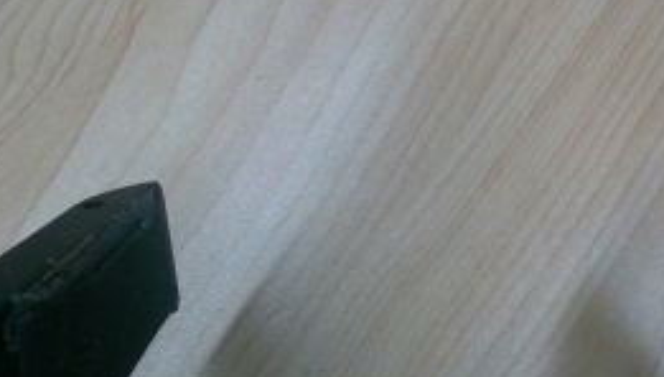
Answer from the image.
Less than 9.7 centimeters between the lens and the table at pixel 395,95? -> No.
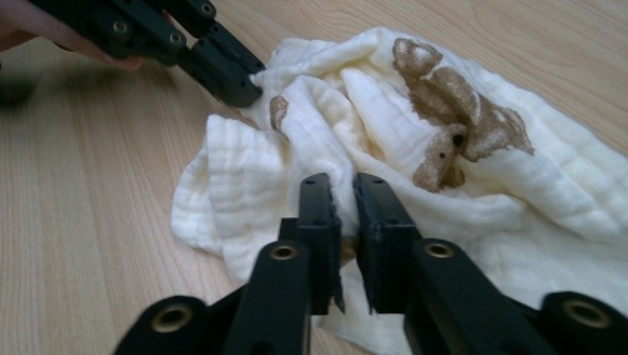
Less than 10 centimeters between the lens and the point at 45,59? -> No.
